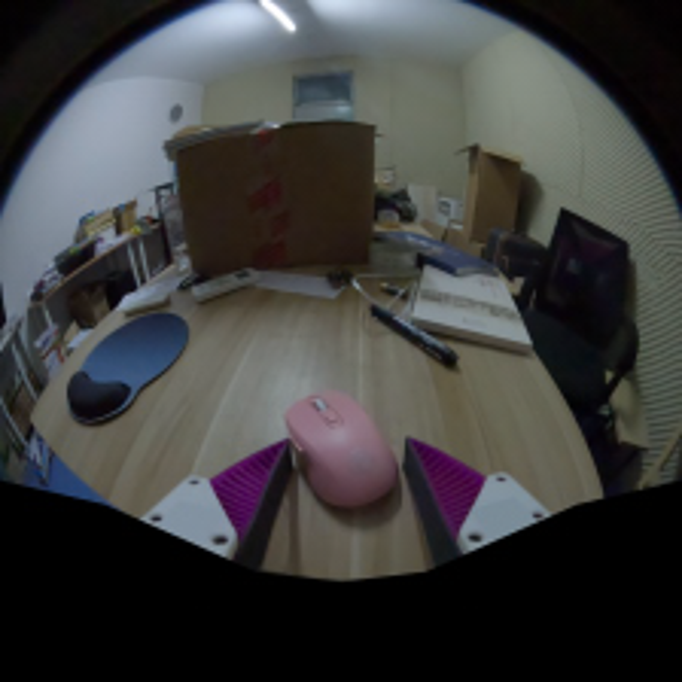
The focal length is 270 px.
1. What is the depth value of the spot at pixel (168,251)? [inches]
84.2 inches
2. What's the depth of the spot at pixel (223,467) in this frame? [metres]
0.183 metres
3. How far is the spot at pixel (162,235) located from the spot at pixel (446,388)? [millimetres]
2834 millimetres
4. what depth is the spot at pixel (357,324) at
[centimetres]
35.7 centimetres
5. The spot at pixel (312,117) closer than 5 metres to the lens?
yep
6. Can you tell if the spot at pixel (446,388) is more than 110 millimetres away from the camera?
yep
